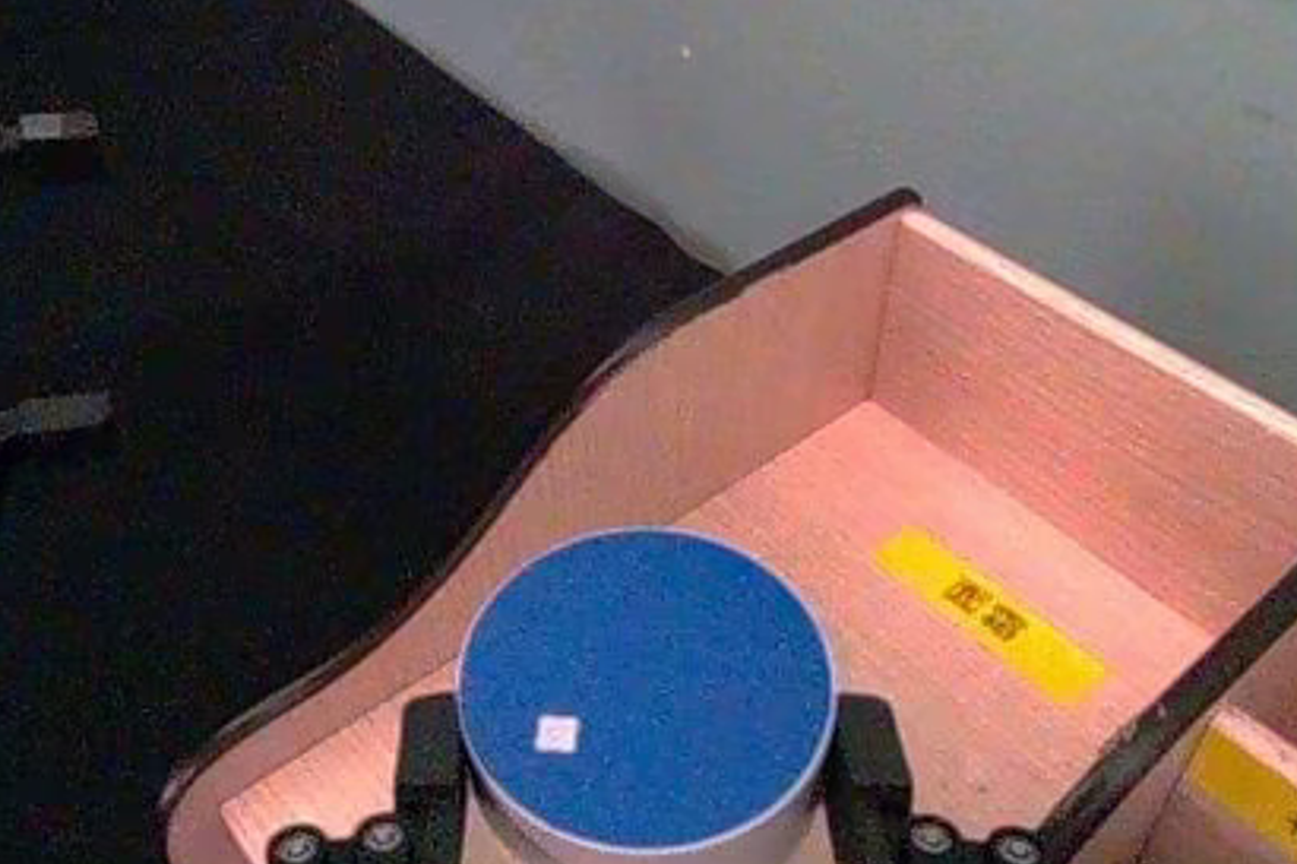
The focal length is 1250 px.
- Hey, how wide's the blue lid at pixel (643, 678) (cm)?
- around 4.5 centimetres
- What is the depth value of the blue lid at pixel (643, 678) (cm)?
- around 15.0 centimetres
